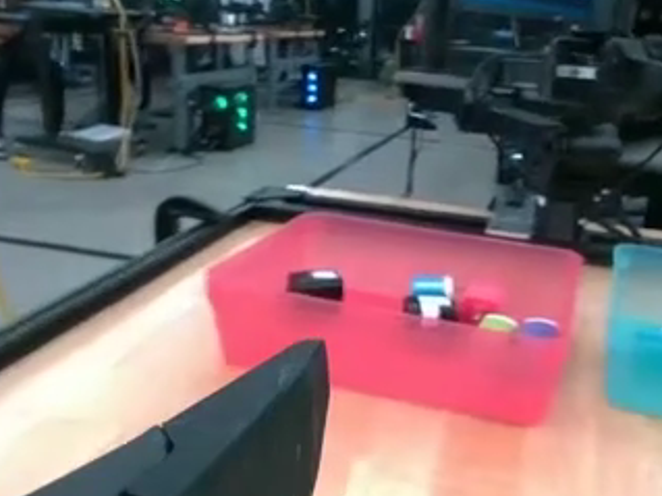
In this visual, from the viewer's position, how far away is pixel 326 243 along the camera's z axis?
0.63 m

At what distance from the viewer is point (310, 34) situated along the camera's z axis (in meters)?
5.58

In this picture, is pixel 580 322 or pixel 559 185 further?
pixel 559 185

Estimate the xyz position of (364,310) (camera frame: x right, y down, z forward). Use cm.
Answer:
(2.3, 4.0, 43.6)

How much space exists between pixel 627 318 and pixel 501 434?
0.23 metres

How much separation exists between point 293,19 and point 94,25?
5.616 feet

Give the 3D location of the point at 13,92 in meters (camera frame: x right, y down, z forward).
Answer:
(-2.140, -1.069, 5.017)

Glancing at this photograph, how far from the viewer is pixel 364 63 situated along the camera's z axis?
5622 mm

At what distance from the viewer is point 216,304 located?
483 millimetres

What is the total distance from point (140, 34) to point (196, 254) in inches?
167.77

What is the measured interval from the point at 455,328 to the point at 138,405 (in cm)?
20.6

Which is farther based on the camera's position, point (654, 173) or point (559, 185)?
point (654, 173)

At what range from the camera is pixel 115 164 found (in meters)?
4.39

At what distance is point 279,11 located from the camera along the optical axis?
554.0 cm

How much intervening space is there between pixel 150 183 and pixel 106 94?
90.1 cm

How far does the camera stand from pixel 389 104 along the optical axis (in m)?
5.66

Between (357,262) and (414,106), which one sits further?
(414,106)

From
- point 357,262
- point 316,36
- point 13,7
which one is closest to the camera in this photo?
point 357,262

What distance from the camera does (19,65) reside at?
4419mm

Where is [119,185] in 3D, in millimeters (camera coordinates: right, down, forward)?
(-1195, -360, 4137)

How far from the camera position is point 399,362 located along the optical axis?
0.44 m

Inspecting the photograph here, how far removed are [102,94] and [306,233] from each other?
4473mm

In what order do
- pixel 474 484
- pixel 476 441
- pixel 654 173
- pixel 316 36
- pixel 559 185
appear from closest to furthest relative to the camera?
pixel 474 484 < pixel 476 441 < pixel 559 185 < pixel 654 173 < pixel 316 36
